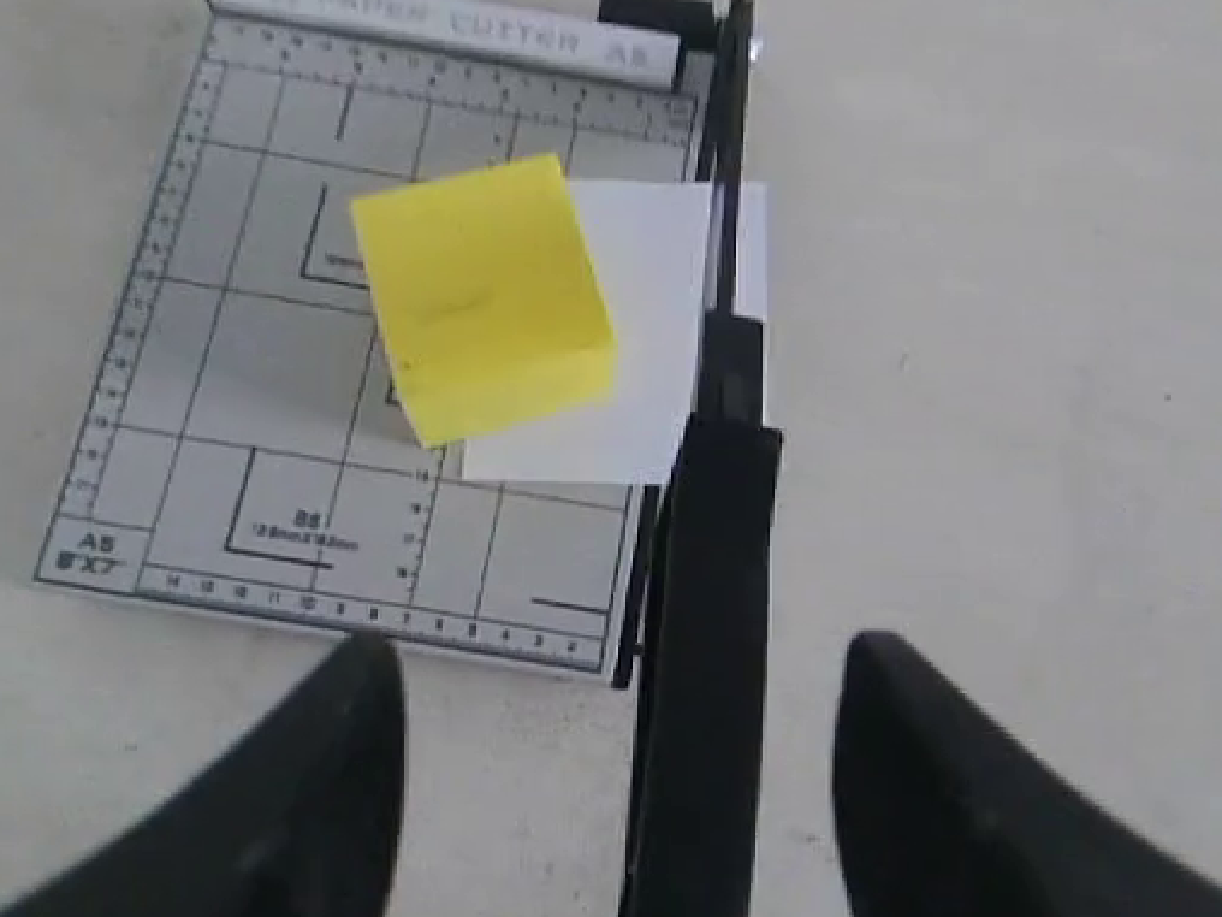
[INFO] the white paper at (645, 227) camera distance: 39.6 cm
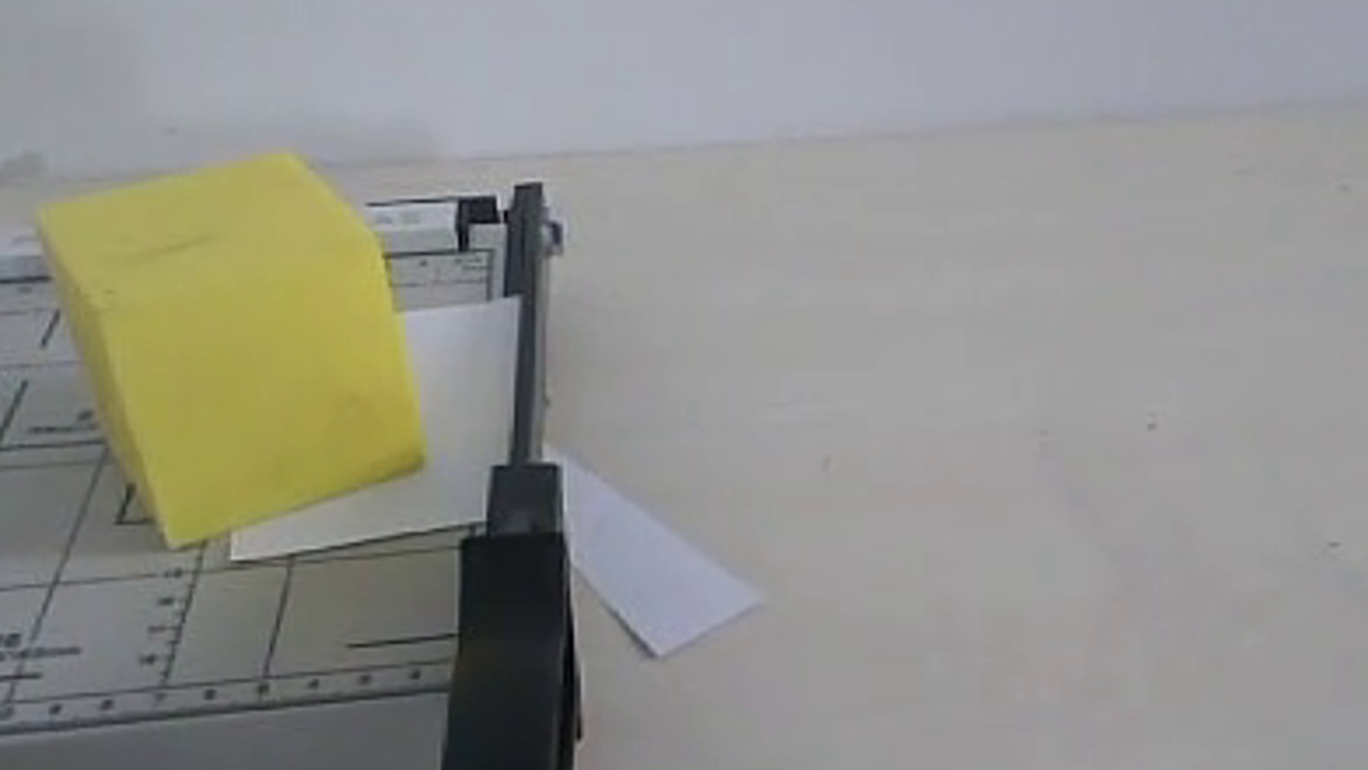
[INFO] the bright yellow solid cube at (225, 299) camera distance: 37.0 cm
